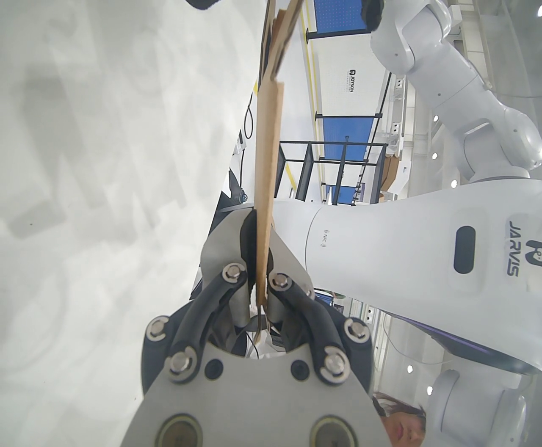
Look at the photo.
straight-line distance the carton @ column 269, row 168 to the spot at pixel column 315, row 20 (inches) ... 138.9
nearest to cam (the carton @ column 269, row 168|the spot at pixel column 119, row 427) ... carton @ column 269, row 168
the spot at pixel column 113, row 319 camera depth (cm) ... 22.1
